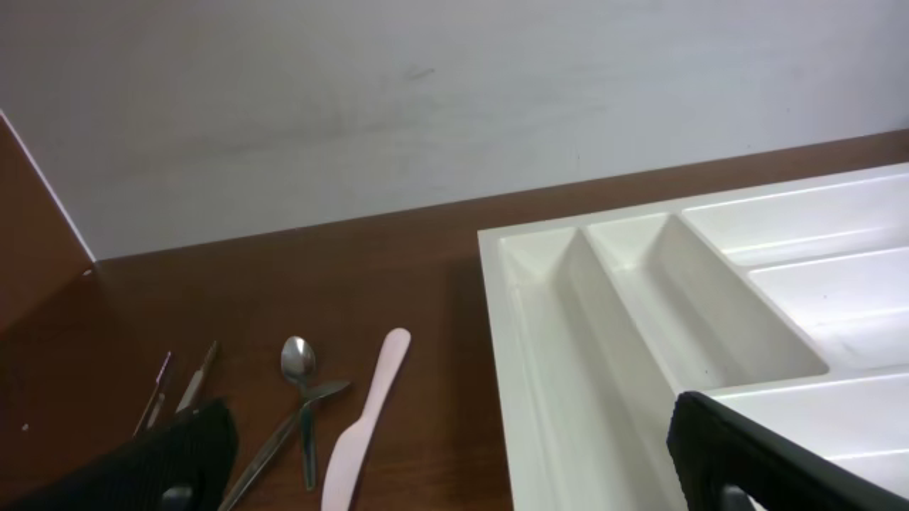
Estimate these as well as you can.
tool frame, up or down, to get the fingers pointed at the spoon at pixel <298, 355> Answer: Down.
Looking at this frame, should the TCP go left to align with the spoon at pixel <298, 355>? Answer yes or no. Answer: Yes.
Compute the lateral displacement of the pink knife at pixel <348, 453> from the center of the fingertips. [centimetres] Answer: 7.0 cm to the left.
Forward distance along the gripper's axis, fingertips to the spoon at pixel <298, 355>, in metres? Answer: 0.225 m.
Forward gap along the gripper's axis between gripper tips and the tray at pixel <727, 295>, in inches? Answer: 8.6 in.
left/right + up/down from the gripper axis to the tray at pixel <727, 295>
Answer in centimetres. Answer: 19.8 cm to the right, then 10.1 cm down.
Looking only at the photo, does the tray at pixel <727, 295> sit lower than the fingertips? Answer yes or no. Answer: No.
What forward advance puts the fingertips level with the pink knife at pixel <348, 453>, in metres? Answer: 0.142 m.
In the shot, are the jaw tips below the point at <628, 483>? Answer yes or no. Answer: No.
